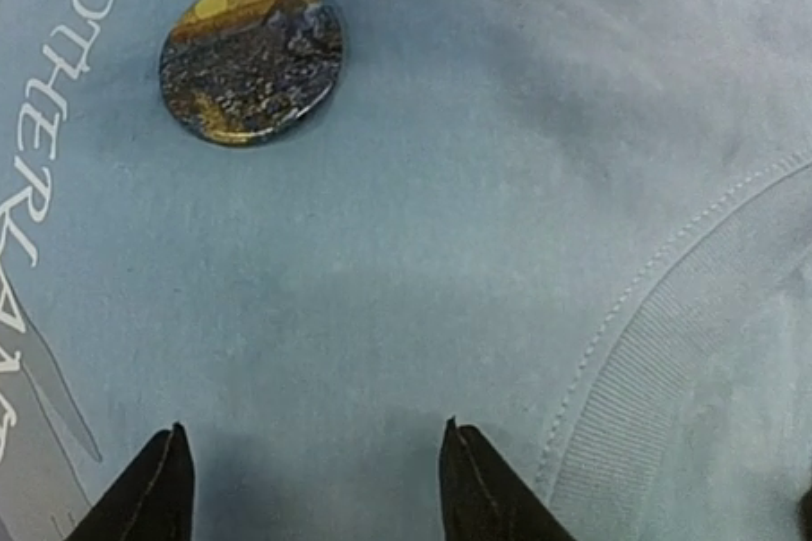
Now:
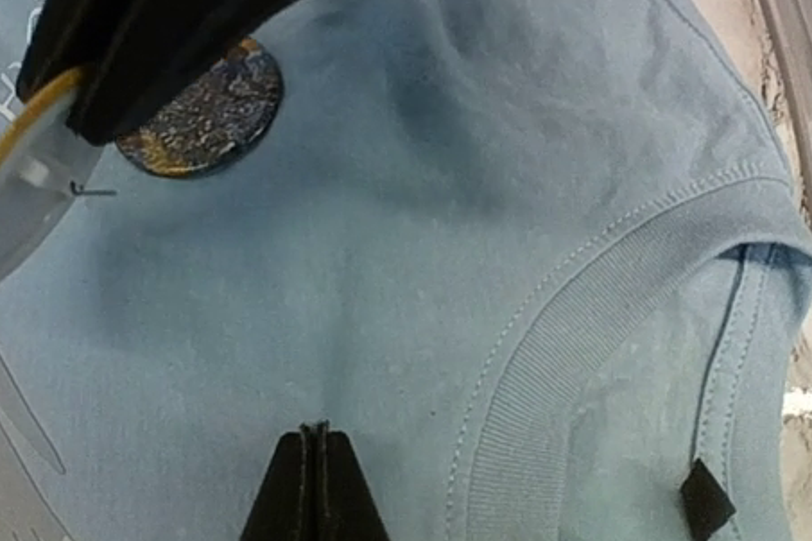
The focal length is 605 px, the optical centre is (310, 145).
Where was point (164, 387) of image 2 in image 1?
[219, 383]
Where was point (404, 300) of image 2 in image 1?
[498, 282]
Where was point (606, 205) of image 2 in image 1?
[726, 170]
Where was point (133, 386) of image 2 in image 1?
[185, 380]
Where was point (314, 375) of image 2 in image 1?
[392, 370]
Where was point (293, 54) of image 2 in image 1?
[366, 4]
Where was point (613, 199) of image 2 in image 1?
[733, 164]
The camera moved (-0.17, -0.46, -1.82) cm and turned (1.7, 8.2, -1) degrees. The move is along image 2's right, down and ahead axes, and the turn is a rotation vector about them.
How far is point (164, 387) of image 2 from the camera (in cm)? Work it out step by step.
Match in image 1: (219, 383)
Lens distortion: too large to triangulate
Depth by eye: about 12.2 cm
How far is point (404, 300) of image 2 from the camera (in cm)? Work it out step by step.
Match in image 1: (498, 282)
Lens distortion: too large to triangulate
Depth by eye: about 12.8 cm
